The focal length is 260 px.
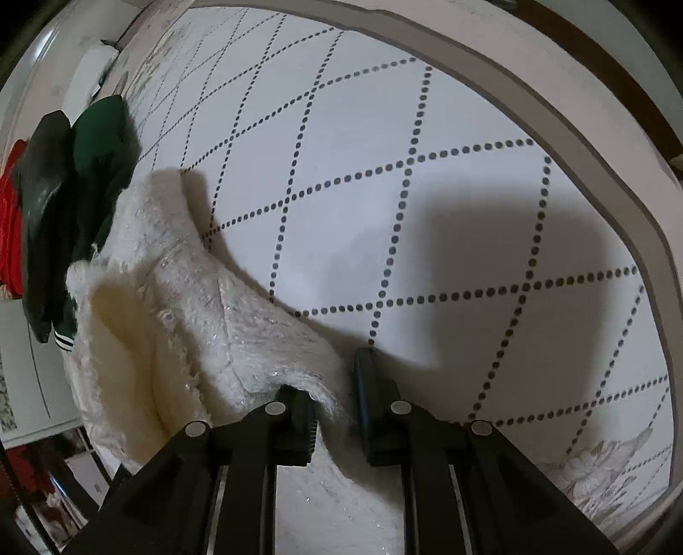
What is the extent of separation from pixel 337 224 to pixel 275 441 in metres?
0.08

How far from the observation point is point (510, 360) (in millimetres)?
77

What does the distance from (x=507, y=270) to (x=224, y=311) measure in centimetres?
11.8

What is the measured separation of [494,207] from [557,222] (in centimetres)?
2.4

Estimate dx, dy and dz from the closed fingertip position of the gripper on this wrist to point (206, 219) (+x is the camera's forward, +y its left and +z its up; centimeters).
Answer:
(0.8, 8.3, 7.9)

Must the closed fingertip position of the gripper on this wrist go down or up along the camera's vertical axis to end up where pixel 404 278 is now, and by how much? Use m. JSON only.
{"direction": "up", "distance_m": 0.041}

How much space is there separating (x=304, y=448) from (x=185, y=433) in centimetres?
3.7

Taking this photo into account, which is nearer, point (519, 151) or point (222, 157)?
point (519, 151)

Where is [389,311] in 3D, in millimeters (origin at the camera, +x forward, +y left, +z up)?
(96, -16, -7)

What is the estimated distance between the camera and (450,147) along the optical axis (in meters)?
0.08

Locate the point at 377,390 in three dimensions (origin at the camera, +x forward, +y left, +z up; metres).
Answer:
(0.083, -0.011, -0.033)

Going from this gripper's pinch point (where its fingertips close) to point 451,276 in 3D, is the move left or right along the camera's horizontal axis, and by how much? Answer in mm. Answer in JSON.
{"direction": "right", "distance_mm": 36}

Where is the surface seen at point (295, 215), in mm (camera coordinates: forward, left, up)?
(110, 21, 33)

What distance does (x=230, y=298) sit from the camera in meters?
0.12

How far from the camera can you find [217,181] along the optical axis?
0.13m

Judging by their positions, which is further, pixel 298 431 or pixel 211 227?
pixel 211 227

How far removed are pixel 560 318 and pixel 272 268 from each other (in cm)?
11.9

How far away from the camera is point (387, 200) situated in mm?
92

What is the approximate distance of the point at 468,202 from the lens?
0.08 m

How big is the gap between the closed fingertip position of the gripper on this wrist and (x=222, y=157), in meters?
0.14

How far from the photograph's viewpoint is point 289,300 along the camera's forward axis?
115 millimetres

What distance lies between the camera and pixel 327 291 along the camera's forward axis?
106mm

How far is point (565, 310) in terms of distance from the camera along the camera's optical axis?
6.7 centimetres

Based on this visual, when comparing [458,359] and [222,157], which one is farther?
[222,157]

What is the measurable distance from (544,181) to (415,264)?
5.8cm
